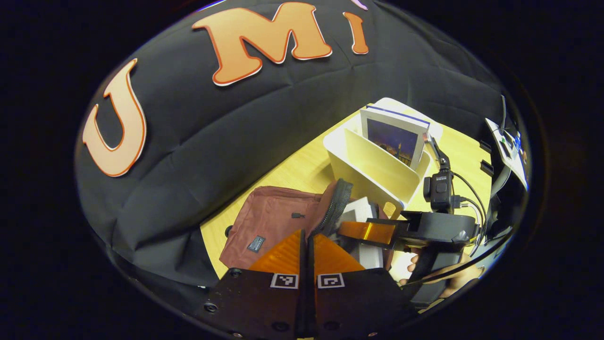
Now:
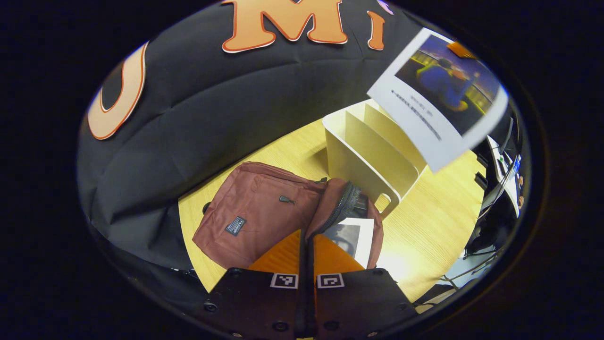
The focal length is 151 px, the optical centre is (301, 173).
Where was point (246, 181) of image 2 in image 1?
[260, 204]
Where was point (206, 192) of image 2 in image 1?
[226, 217]
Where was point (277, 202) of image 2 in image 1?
[290, 219]
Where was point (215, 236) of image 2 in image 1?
[239, 254]
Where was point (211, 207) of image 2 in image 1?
[233, 230]
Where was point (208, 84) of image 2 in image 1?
[210, 119]
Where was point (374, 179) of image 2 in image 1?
[378, 190]
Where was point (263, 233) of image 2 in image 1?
hidden
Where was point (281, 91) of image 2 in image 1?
[279, 115]
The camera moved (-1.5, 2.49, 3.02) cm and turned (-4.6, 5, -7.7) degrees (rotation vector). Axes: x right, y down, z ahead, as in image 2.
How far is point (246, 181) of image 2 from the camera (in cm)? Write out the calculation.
Match in image 1: (260, 204)
Lens distortion: too large to triangulate
Depth ≈ 35.7 cm
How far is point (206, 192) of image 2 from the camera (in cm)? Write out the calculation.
Match in image 1: (226, 217)
Lens distortion: too large to triangulate
Depth ≈ 46.7 cm
